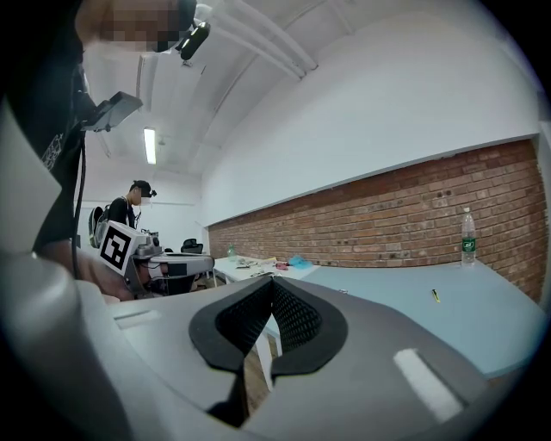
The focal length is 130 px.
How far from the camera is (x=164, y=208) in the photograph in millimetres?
2885

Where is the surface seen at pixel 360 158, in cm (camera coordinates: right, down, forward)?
(55.1, -39.2, 70.9)

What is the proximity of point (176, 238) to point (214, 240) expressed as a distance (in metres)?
1.142

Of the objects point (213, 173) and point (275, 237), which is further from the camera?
point (213, 173)

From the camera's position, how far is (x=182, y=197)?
128.30 inches

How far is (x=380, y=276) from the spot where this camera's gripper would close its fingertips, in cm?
87.2

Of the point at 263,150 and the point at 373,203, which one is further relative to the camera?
the point at 263,150

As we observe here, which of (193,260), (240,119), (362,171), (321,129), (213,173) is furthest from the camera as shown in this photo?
(213,173)

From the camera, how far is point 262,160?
1.447 meters

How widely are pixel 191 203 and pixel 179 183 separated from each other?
0.714m

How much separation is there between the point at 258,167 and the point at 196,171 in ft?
9.957

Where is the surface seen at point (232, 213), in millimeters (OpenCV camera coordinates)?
(-673, -105, 2006)

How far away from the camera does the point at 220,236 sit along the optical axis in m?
2.749

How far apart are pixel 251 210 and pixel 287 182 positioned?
658 millimetres

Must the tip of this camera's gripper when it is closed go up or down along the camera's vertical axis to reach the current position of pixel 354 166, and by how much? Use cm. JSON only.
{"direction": "up", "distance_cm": 40.0}

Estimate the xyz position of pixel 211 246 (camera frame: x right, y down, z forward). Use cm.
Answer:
(-170.9, 72.9, 329.8)

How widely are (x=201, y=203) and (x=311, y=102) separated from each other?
11.784 feet

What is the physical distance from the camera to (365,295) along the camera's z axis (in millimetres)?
485

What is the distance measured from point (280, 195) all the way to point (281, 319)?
119.4 cm

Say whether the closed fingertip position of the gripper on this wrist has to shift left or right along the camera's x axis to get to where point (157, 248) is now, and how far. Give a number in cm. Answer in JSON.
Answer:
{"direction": "left", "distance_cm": 21.2}

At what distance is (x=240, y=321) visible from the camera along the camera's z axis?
0.219 feet

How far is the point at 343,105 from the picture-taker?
0.734 meters

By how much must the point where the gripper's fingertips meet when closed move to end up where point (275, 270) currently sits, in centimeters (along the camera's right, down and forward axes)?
(1.8, 38.1, 98.0)

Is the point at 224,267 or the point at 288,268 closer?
the point at 288,268

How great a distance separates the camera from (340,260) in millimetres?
938

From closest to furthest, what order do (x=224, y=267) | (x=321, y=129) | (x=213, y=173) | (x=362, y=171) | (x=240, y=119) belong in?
(x=362, y=171) → (x=321, y=129) → (x=224, y=267) → (x=240, y=119) → (x=213, y=173)

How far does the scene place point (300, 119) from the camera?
1040mm
